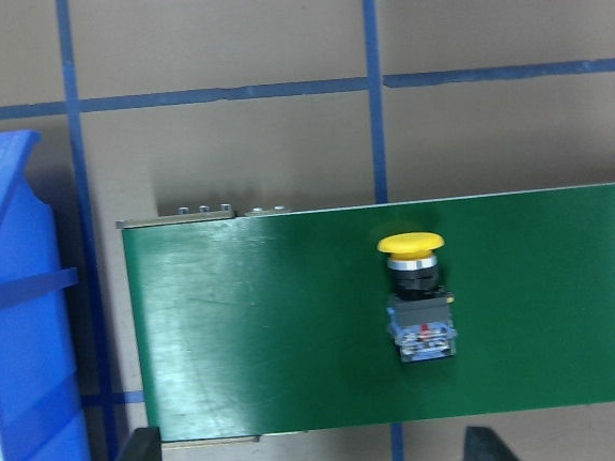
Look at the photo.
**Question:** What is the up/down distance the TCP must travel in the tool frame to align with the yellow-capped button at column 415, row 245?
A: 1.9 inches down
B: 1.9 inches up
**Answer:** B: 1.9 inches up

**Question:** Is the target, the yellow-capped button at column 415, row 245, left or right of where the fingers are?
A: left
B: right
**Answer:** B: right

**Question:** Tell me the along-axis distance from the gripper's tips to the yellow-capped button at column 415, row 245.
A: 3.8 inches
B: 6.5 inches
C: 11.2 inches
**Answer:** B: 6.5 inches

